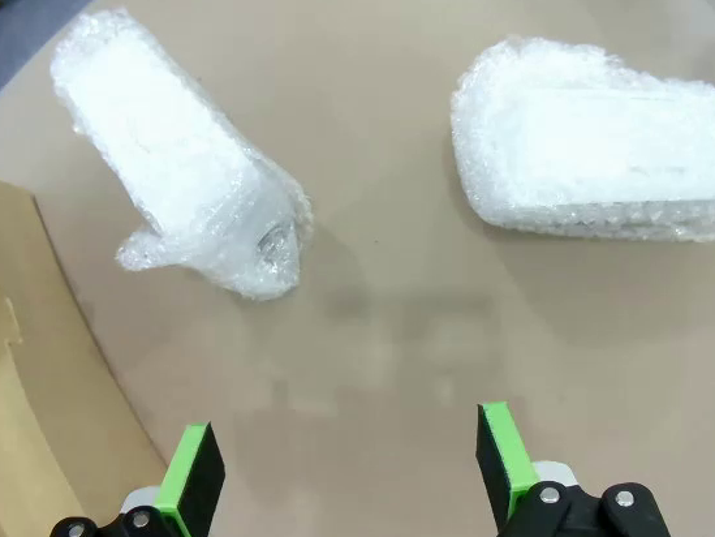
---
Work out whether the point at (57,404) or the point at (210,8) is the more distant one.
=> The point at (210,8)
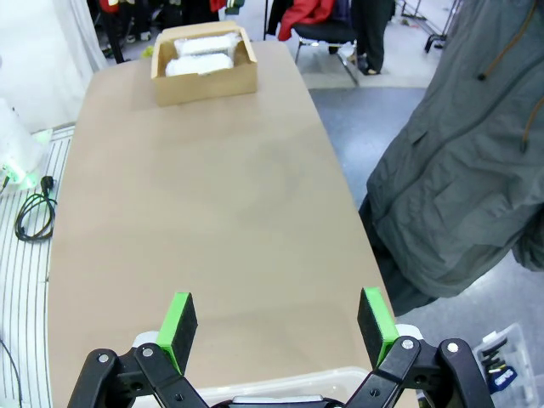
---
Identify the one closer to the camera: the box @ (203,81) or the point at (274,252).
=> The point at (274,252)
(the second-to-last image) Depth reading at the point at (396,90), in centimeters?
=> Approx. 26.6 centimeters
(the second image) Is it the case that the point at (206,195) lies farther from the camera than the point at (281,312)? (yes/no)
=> Yes
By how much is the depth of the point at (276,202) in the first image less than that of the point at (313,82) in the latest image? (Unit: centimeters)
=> 192.9 centimeters
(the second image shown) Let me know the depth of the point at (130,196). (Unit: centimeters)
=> Approx. 56.1 centimeters
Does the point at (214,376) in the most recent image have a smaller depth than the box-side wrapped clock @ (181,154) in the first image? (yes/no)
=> No
